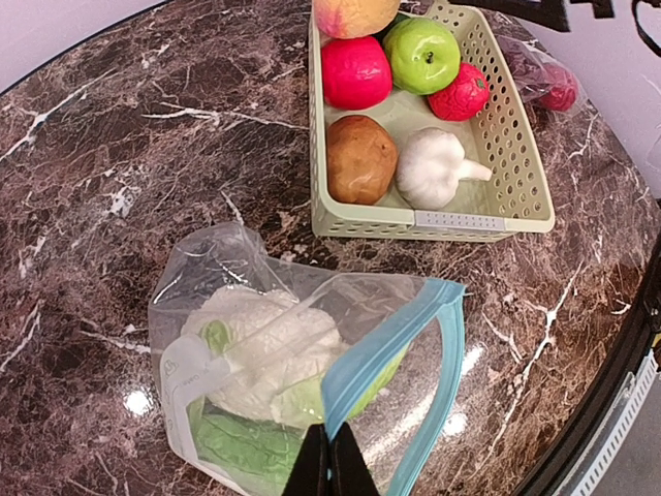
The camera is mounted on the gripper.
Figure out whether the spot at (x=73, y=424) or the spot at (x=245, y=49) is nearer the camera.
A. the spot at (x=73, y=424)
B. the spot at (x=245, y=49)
A
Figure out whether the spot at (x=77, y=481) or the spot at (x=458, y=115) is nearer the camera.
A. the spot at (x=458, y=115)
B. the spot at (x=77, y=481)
B
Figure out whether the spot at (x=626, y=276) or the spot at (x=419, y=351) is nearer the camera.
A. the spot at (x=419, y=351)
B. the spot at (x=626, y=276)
A
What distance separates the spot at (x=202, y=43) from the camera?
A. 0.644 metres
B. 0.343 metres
B
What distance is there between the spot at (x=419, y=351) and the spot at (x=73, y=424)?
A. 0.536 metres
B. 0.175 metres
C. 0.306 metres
C
